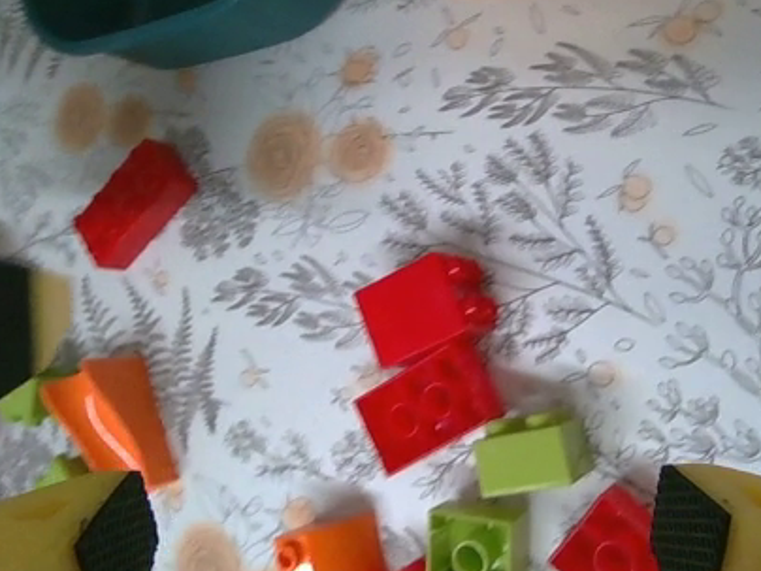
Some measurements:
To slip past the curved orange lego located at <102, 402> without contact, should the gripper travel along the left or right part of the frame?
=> right
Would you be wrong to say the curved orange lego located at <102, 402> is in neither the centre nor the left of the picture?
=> yes
